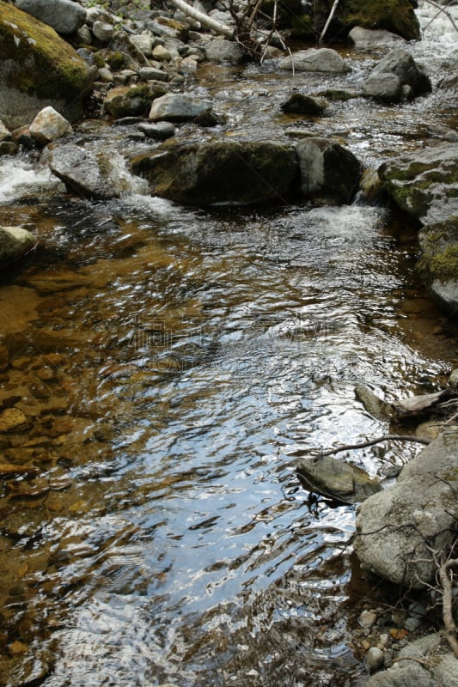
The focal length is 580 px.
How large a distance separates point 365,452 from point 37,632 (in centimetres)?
191

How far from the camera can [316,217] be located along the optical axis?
22.0ft

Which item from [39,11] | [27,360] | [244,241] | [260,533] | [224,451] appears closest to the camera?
[260,533]

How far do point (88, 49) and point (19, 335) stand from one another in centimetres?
961

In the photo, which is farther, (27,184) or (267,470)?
(27,184)

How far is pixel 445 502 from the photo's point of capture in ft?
8.19

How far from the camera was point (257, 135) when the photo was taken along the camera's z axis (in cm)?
843

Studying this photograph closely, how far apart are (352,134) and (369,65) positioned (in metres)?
4.97

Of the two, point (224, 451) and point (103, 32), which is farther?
point (103, 32)

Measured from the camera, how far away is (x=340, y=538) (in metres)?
2.80

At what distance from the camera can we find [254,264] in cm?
570

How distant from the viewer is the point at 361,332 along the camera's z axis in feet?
14.9

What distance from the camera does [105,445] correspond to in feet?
11.5

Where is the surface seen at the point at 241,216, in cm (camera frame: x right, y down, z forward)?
(15, -149, 683)

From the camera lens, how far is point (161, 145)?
8461 mm

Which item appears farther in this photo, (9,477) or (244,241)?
(244,241)

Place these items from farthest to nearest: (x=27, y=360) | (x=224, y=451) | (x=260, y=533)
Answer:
(x=27, y=360)
(x=224, y=451)
(x=260, y=533)

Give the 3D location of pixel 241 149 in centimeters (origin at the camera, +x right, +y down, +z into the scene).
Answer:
(15, -234, 700)

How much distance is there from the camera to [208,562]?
8.98 feet

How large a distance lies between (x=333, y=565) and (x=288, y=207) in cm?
508

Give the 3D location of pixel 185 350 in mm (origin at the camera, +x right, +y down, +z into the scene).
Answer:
(-333, 56, 4410)

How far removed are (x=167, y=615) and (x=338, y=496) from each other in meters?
1.04

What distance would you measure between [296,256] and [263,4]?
12640 mm
